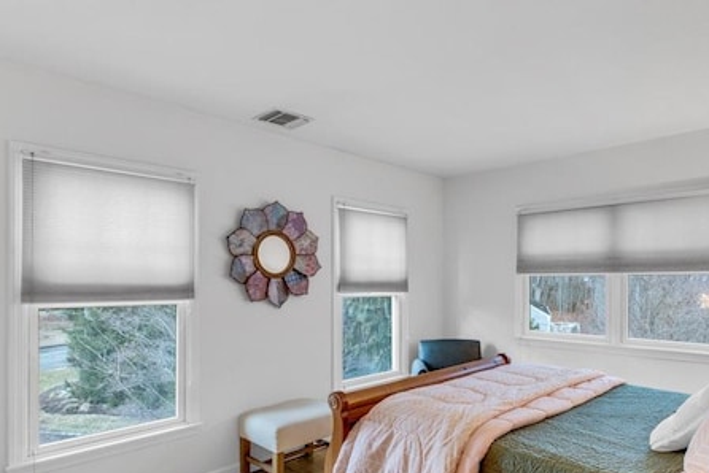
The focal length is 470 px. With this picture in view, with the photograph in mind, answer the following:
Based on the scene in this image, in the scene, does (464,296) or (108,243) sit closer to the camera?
(108,243)

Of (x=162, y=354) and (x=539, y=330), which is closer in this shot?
(x=162, y=354)

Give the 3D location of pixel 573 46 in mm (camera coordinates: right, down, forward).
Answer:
(1040, -895, 2218)

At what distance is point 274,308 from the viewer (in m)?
3.57

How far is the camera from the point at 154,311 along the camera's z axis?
10.3ft

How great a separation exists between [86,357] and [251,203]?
1.40 m

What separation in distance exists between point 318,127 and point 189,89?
91 cm

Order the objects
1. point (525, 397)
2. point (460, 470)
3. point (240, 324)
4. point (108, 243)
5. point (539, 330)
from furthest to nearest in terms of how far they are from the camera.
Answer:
point (539, 330), point (240, 324), point (108, 243), point (525, 397), point (460, 470)

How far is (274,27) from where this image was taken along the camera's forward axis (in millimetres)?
2211

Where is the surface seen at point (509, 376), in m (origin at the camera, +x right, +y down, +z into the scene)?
(0.96, 0.87, 2.78)

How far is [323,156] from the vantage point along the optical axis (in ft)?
13.1

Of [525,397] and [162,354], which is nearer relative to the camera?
[525,397]

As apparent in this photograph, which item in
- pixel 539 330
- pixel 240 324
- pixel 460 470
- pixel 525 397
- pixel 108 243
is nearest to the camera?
pixel 460 470

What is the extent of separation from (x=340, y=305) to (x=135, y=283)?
63.7 inches

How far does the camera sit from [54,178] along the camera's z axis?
275 centimetres

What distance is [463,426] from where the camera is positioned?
1.92 m

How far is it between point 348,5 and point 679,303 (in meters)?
3.17

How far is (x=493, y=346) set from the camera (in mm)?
4438

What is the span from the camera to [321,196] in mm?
3950

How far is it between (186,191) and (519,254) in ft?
9.31

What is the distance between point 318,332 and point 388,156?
165 cm

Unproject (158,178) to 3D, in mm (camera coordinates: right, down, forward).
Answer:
(-1185, -342, 3089)

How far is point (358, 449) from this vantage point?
7.00 feet
